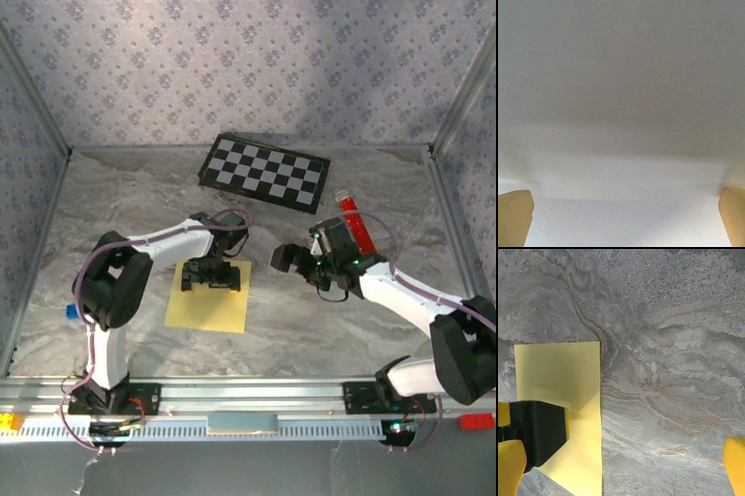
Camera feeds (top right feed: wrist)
Prompt: Give the along-axis distance from the fingertip plane to the sheet at (x=619, y=103). In centimetres, please.
Response: 0.5

Prompt: what's the in-plane offset to the sheet at (x=619, y=103) from the tool tip's line
In centimetres, please. Use signs: + is right and up.
Response: [-0.2, 4.5]

